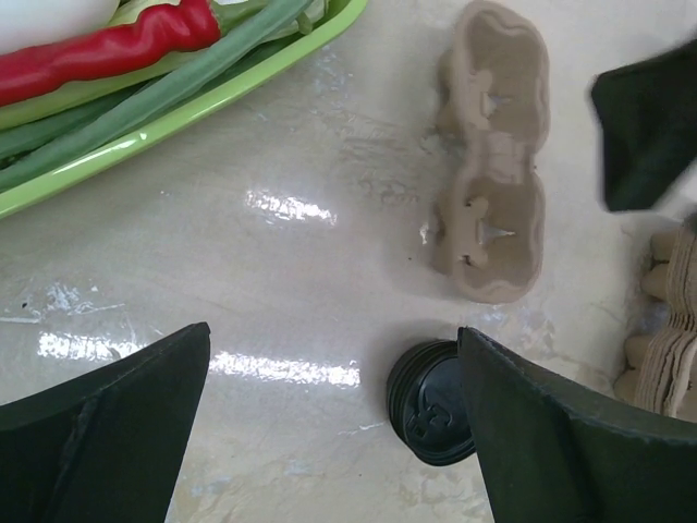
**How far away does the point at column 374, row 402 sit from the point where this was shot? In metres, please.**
Approx. 0.342 metres

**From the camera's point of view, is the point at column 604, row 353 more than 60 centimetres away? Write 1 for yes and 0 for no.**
0

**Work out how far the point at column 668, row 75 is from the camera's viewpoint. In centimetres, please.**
Approx. 15.0 centimetres

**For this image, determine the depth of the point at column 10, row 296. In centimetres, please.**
Approx. 25.8 centimetres

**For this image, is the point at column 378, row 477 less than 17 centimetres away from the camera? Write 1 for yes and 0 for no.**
0

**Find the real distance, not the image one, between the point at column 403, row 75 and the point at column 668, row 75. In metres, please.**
Approx. 0.212 metres

